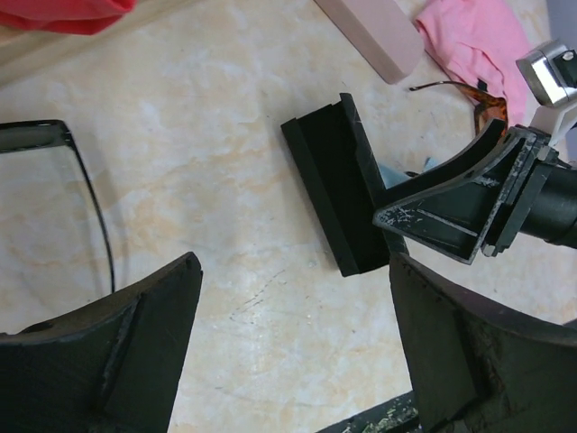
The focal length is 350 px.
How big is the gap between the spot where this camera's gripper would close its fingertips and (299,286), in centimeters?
20.5

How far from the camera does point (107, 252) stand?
0.877 feet

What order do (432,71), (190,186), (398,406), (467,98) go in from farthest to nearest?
(467,98)
(432,71)
(398,406)
(190,186)

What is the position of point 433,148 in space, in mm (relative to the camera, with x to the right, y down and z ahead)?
(186, -91, 467)

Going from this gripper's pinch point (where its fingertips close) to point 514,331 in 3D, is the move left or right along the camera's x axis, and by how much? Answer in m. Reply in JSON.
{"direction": "right", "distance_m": 0.044}

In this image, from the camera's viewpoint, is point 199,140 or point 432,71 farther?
point 432,71

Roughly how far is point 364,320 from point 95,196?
11.32 inches

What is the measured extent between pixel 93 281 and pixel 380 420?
0.333 metres

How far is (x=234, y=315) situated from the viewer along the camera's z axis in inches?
12.32

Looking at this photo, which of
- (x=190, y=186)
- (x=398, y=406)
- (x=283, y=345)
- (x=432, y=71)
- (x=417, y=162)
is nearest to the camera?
(x=190, y=186)

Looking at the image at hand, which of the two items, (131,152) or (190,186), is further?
(190,186)

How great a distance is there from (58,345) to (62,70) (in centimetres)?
27.7

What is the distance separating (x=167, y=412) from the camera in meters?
0.112

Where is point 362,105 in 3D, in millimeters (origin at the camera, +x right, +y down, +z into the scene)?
(82, -130, 412)

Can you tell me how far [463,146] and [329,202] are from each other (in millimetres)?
276

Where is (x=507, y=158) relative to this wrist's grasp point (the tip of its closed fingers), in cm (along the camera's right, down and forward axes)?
(14.2, -5.8, 8.4)

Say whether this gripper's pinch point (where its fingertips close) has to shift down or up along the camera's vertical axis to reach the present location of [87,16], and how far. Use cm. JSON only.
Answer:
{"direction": "up", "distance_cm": 10.3}

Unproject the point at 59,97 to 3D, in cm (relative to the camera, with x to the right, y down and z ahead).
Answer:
(-17.6, -9.0, 26.2)

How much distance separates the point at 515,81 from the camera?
547mm

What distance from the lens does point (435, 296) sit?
0.332 ft

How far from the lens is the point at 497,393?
0.230 ft

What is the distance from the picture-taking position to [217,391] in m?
0.300

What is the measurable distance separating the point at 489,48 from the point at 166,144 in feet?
1.629

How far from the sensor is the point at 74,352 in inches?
2.58

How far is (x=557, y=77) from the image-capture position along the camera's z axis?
0.759 feet

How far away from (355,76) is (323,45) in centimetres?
5.2
